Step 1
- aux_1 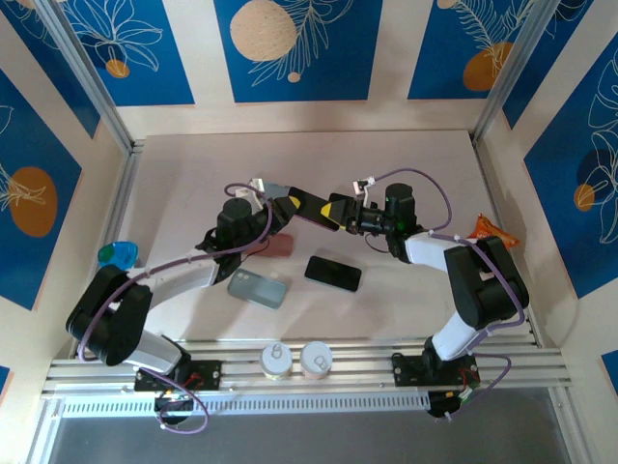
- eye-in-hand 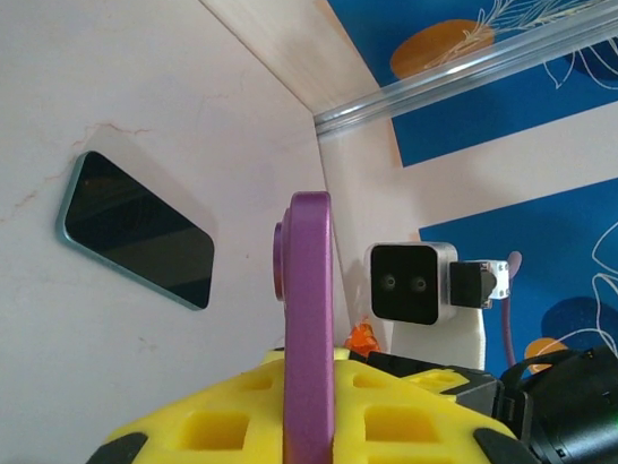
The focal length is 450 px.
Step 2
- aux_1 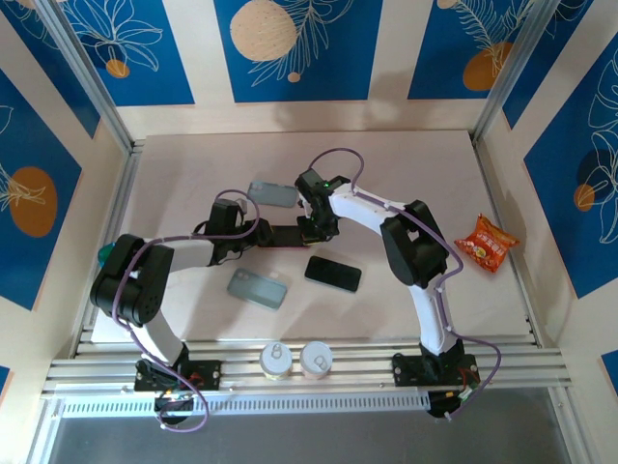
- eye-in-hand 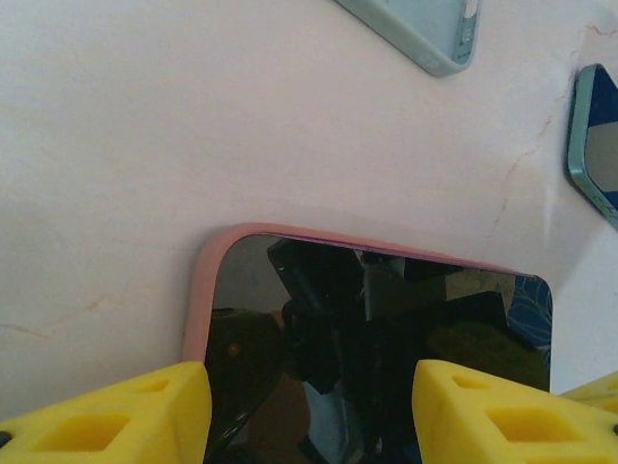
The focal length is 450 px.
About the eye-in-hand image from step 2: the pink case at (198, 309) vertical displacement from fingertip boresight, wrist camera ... Up 1.2 cm
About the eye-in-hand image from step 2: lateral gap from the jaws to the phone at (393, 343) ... Right 2.3 cm
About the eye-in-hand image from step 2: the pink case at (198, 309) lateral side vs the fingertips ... Left
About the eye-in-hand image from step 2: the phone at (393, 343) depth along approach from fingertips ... 2.7 cm
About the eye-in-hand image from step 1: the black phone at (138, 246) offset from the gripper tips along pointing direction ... 20.6 cm
